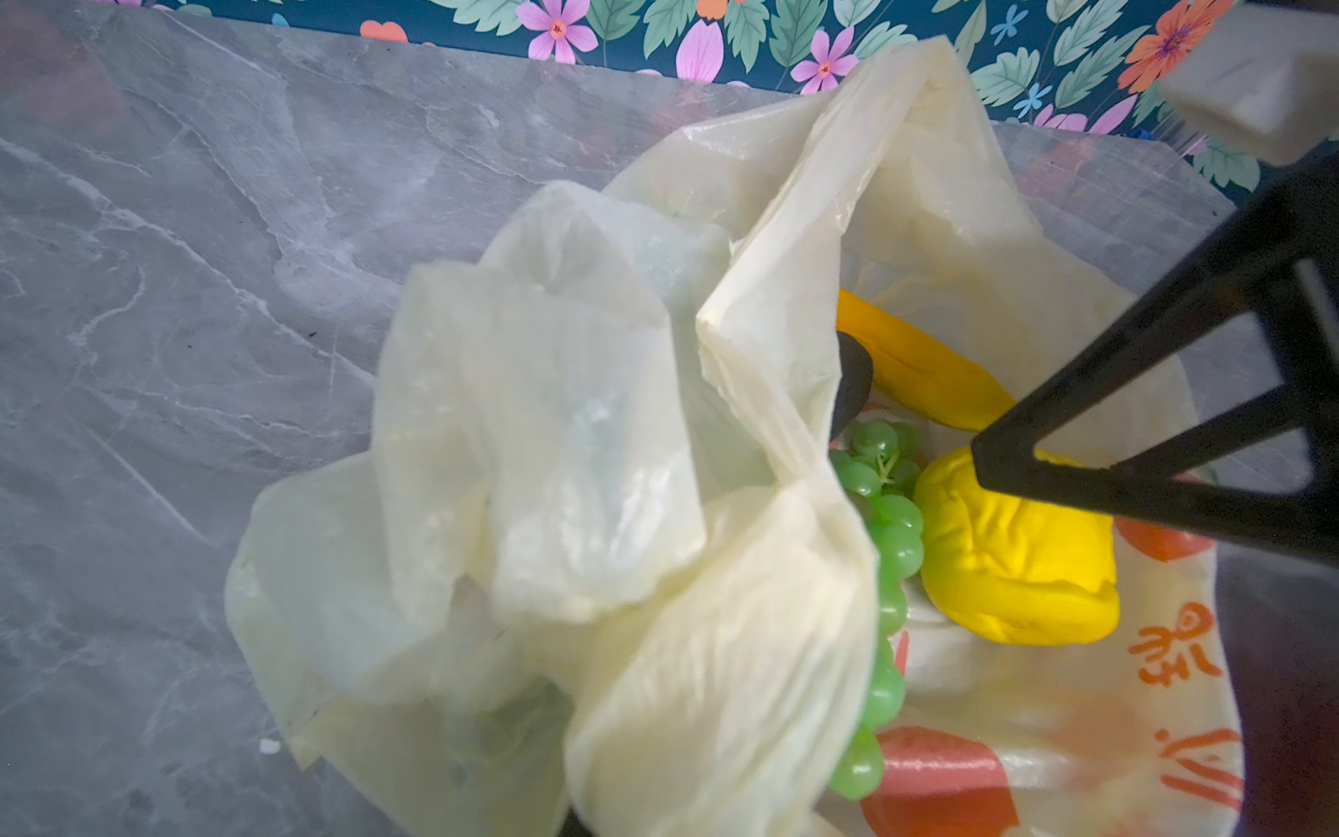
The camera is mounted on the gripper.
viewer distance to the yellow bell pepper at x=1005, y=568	15.9 centimeters
